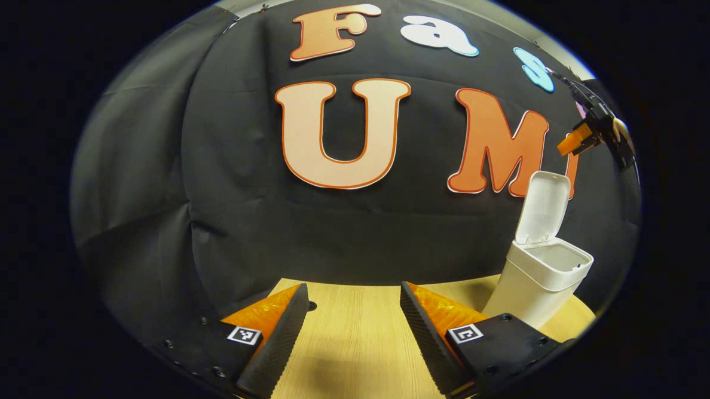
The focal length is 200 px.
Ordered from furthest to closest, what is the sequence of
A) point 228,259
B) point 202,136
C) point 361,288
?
point 361,288
point 228,259
point 202,136

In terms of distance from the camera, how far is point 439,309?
3.59 inches

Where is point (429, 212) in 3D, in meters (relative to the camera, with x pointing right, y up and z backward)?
(0.195, -0.039, -0.473)

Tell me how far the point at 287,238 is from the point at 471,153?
1.884 feet

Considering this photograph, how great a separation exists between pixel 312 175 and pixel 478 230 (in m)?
0.505

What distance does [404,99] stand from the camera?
383 mm

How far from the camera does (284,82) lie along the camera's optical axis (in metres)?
0.396

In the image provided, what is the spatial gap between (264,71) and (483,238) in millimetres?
890

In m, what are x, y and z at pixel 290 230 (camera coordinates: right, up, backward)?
(-0.188, -0.101, -0.525)

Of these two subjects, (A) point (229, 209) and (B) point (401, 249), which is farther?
(B) point (401, 249)

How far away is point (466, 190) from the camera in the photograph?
1.440 ft

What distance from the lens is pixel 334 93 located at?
1.286 feet

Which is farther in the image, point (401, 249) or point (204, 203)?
point (401, 249)

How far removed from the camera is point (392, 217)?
486 millimetres

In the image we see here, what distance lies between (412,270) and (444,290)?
0.160 m

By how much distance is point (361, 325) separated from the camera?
401mm

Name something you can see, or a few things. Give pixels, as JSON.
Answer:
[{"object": "white desktop bin", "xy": [537, 283]}, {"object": "light wooden table", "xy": [358, 355]}]

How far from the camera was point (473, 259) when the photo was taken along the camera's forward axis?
51.8 centimetres
